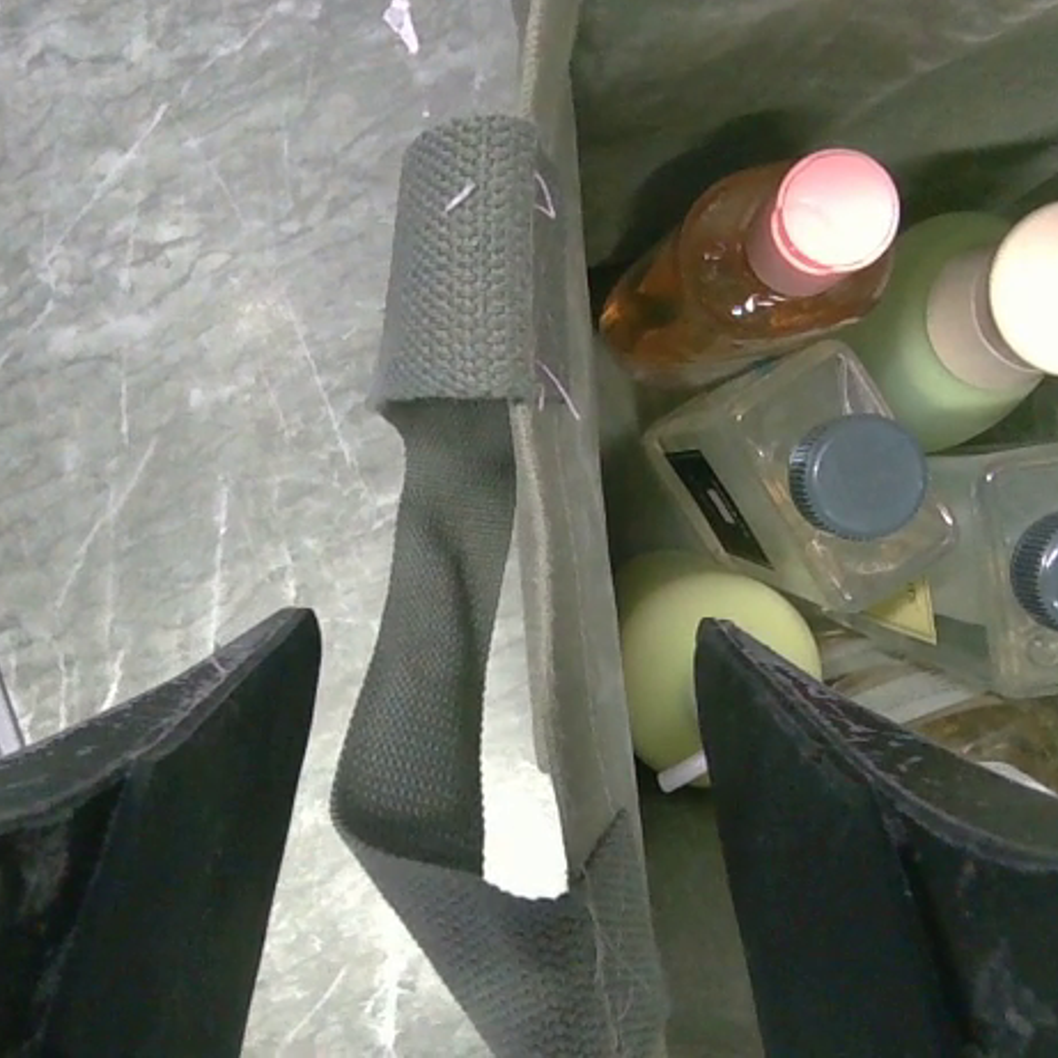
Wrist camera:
[INFO] width (the pink cap): 0.029 metres
